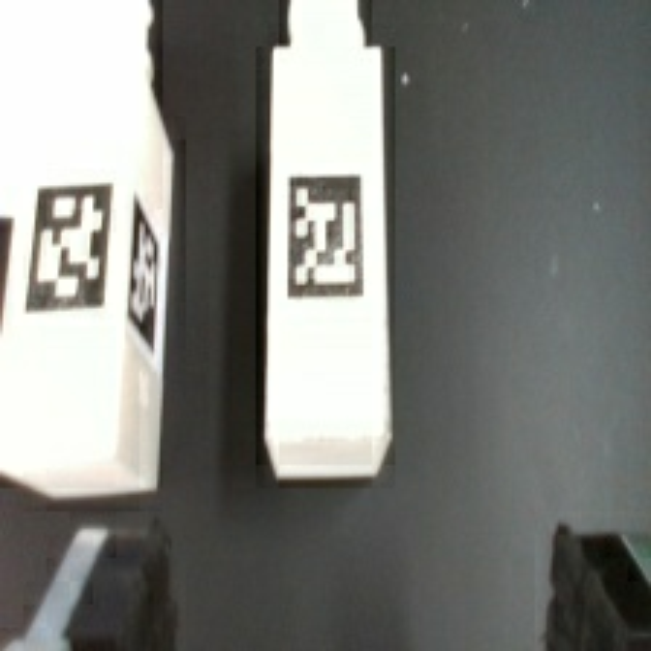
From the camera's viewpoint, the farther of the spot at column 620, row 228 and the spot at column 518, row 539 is the spot at column 620, row 228.
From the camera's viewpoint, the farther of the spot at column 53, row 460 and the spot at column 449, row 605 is the spot at column 449, row 605.
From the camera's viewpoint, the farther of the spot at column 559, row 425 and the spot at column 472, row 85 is the spot at column 472, row 85.
